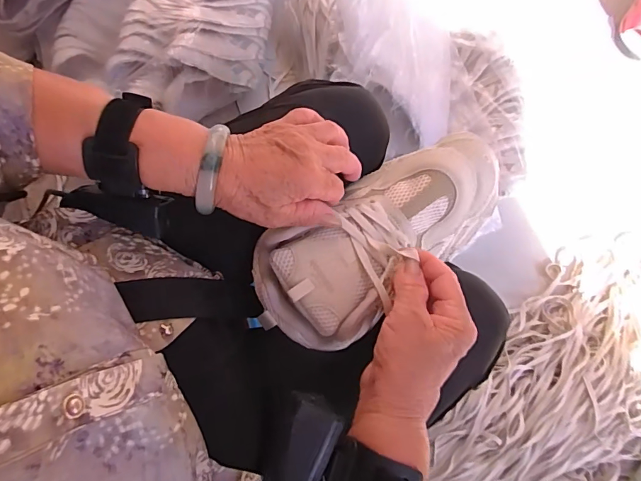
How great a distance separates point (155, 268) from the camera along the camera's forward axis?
31.0 cm

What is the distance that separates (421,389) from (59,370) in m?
0.20

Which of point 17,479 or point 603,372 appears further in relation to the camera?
point 603,372

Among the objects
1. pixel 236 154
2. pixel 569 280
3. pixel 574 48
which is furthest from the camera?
pixel 574 48

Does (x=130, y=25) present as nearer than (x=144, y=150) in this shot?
No

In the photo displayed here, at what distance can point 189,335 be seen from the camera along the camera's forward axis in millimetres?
293

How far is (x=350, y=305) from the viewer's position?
1.119ft

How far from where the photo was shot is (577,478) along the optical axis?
76.7 cm

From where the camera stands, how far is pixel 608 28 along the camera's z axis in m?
0.93

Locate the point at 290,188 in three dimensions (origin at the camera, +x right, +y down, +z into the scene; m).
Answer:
(-0.023, -0.037, 0.292)

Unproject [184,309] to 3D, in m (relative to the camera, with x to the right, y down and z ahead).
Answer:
(-0.102, 0.051, 0.301)

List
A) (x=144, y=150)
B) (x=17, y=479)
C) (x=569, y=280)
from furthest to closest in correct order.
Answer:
(x=569, y=280), (x=144, y=150), (x=17, y=479)

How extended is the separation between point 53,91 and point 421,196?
0.29 m

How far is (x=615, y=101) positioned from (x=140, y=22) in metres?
0.95

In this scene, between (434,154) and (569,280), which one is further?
(569,280)

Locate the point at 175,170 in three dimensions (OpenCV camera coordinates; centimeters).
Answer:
(-9.9, -4.8, 26.8)

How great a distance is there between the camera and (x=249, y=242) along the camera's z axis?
401 mm

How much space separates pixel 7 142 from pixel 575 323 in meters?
0.88

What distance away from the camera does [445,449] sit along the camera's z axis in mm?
734

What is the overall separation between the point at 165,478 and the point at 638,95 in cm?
109.6

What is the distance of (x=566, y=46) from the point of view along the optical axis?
3.105 ft

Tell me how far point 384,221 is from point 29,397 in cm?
27.7

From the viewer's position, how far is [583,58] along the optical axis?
93.5 cm
